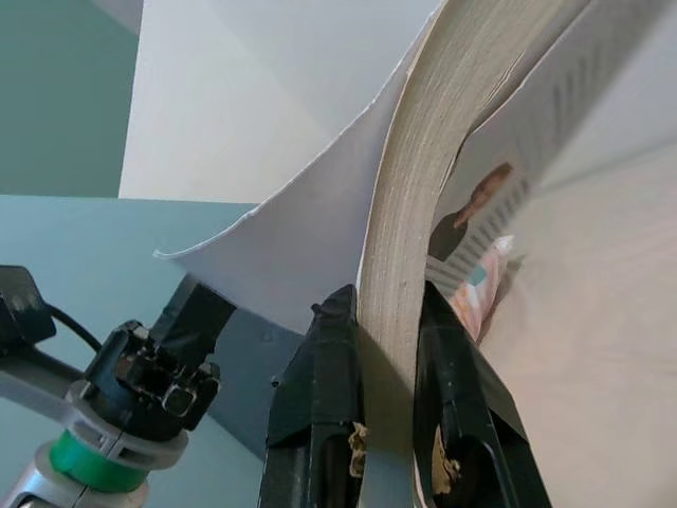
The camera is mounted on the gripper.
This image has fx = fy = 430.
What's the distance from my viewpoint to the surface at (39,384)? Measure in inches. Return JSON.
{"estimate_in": 8.6}

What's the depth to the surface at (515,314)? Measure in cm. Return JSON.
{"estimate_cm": 85.5}

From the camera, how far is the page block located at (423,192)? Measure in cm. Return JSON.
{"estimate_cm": 8.7}

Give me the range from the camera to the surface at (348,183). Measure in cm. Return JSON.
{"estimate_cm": 9.9}

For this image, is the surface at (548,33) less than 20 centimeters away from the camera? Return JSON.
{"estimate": true}

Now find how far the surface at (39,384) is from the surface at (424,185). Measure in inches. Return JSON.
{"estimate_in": 9.0}

